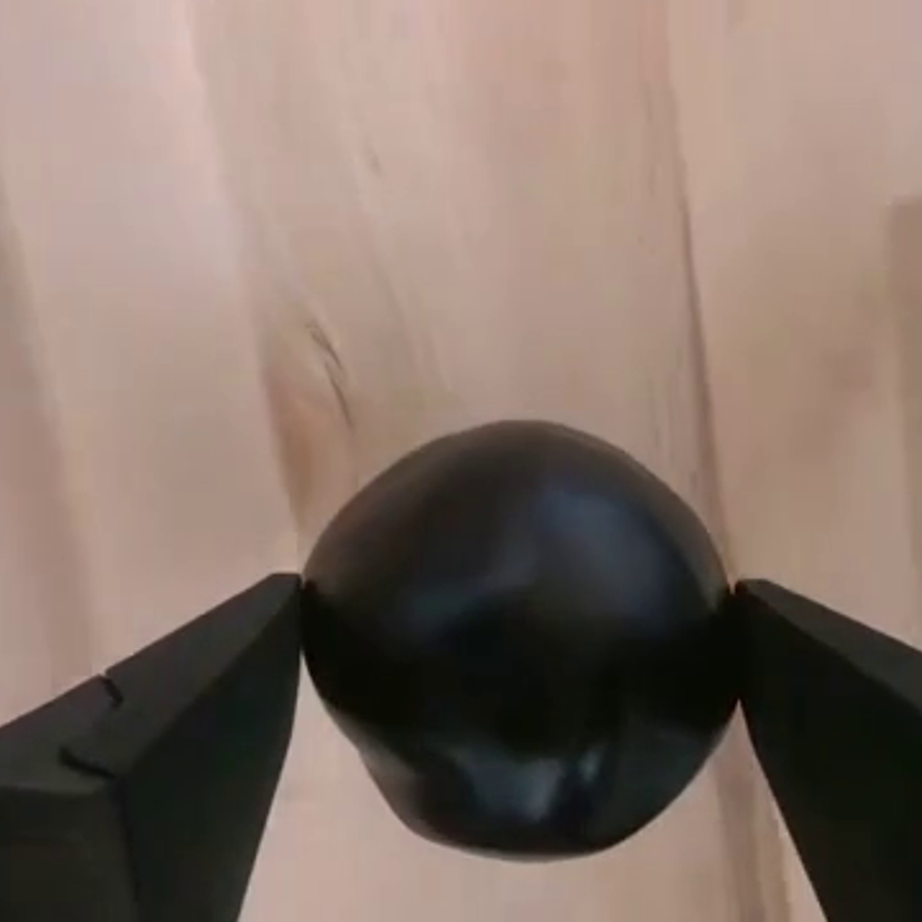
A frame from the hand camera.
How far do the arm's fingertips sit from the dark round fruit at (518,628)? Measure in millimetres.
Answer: 20 millimetres
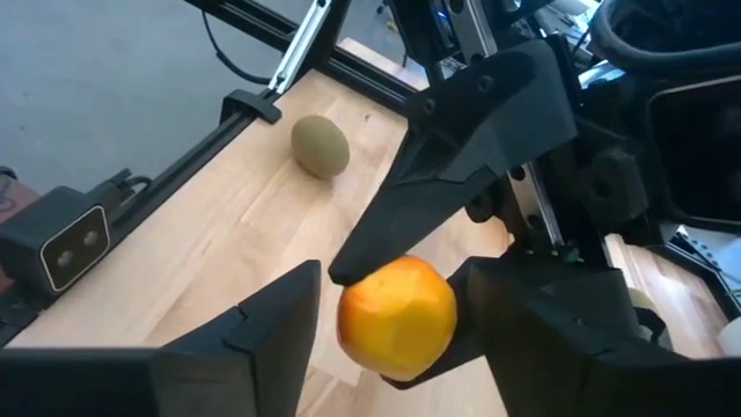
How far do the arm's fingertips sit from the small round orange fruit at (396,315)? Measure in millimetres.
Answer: 26 millimetres
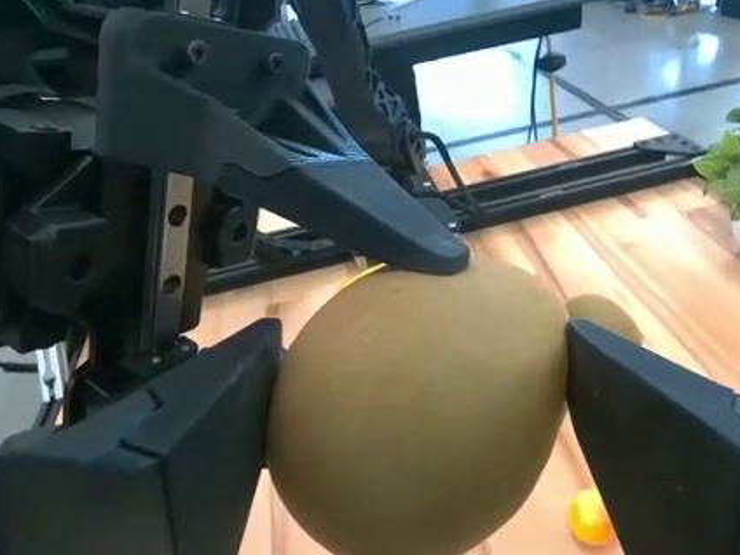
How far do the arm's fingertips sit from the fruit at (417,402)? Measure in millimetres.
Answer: 23 millimetres
